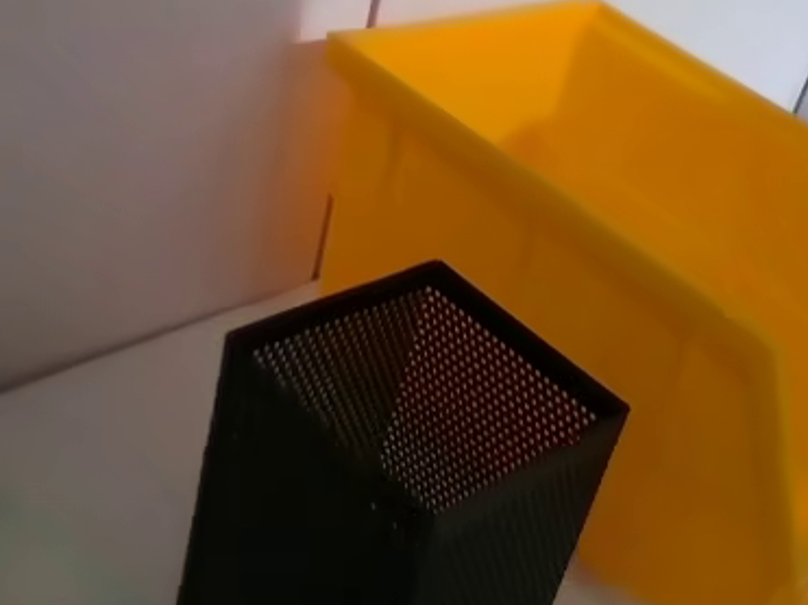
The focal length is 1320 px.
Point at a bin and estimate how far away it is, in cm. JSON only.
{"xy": [711, 338], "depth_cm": 36.5}
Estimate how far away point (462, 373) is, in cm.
35.8
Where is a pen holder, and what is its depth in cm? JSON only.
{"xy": [395, 547], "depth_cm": 29.2}
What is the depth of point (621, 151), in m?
0.517
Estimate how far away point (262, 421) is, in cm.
30.6
